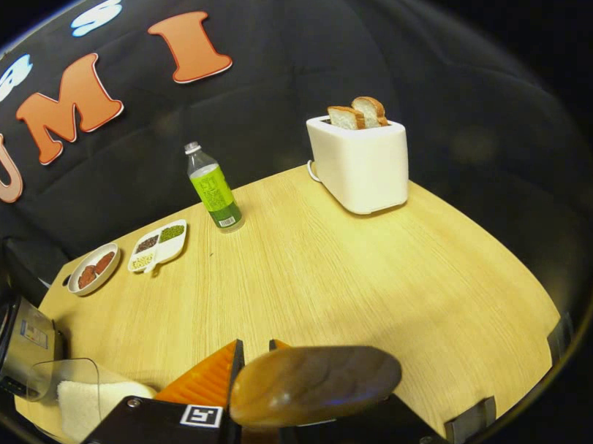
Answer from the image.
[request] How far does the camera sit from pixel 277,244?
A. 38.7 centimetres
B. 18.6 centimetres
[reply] A.
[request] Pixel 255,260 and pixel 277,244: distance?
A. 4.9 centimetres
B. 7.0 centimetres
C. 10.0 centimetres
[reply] A.
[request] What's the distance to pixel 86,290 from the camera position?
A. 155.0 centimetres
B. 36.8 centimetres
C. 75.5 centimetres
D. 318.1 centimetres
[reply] B.
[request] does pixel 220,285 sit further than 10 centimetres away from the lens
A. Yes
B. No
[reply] A.
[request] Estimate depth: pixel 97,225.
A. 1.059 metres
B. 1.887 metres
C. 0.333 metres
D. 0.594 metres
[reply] D.
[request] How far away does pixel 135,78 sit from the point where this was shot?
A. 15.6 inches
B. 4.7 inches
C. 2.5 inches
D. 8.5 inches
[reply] A.
